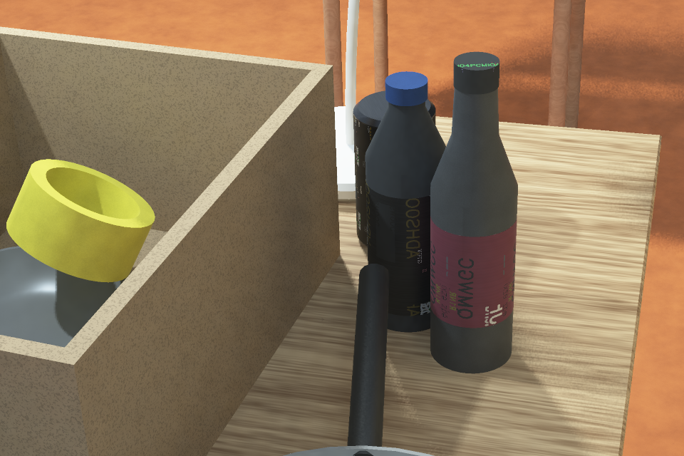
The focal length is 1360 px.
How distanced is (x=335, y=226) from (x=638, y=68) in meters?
1.955

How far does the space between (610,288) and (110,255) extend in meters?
0.389

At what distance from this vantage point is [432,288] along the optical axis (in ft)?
3.167

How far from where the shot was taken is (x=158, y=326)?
80.7 cm

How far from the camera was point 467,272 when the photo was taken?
934mm

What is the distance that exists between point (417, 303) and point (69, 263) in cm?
25.8

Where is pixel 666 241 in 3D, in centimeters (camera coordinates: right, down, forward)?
(55.1, 2.4, 230.3)

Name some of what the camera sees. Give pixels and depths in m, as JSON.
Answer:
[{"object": "bottle", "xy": [473, 229], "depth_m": 0.915}]

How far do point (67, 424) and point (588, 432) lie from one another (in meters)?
0.364

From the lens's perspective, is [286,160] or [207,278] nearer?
[207,278]

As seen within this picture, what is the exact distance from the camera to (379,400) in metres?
0.876

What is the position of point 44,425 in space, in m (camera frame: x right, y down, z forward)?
(-0.163, 0.108, 0.746)

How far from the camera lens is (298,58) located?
3020 millimetres

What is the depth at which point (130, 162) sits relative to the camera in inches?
44.63

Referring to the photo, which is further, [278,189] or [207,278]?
[278,189]

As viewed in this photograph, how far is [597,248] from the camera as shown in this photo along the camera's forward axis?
111.8 centimetres

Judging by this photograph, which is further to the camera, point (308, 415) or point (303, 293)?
point (303, 293)

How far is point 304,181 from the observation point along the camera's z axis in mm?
1014
